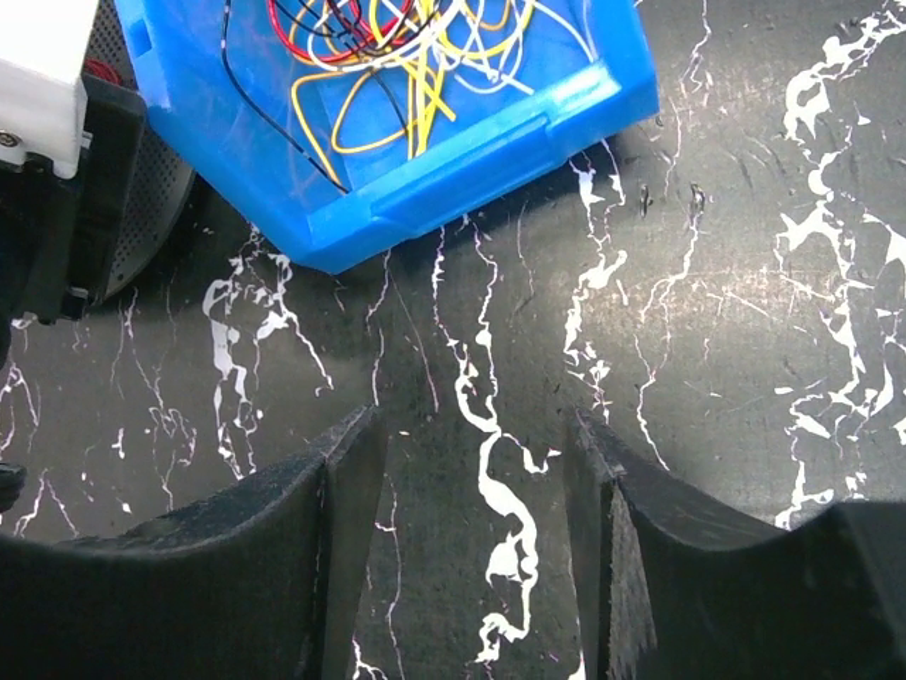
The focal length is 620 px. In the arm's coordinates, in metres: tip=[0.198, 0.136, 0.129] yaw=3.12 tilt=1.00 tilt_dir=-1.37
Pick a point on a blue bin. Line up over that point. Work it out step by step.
Blue bin: pixel (515, 133)
Going straight down, the gripper lands at: (570, 411)
Offset right in the picture ≈ -0.006 m
Offset up in the picture ≈ 0.100 m
Picture right, in the arm's axes = (cos(yaw), sin(yaw)) = (cos(3.12), sin(3.12)) = (-1.000, 0.022)
Picture up, in the arm's axes = (-sin(yaw), cos(yaw)) = (-0.022, -1.000)
Move = offset right · picture right + offset up · picture up = -0.006 · (-1.000, 0.022) + 0.100 · (-0.022, -1.000) = (0.004, -0.100) m
New position = tip + move = (0.198, 0.136) + (0.004, -0.100) = (0.202, 0.036) m
Distance to move = √(0.004² + (-0.100)²) = 0.100 m
Lined up before the move (within 0.02 m)? 0.100 ≥ 0.02, so no
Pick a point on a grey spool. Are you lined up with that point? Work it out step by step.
Grey spool: pixel (162, 187)
Going straight down, the gripper lands at: (570, 411)
Offset right in the picture ≈ -0.206 m
Offset up in the picture ≈ 0.116 m
Picture right, in the arm's axes = (cos(yaw), sin(yaw)) = (cos(3.12), sin(3.12)) = (-1.000, 0.022)
Picture up, in the arm's axes = (-sin(yaw), cos(yaw)) = (-0.022, -1.000)
Move = offset right · picture right + offset up · picture up = -0.206 · (-1.000, 0.022) + 0.116 · (-0.022, -1.000) = (0.203, -0.121) m
New position = tip + move = (0.198, 0.136) + (0.203, -0.121) = (0.401, 0.015) m
Distance to move = √(0.203² + (-0.121)²) = 0.236 m
Lined up (within 0.02 m)? 0.236 ≥ 0.02, so no
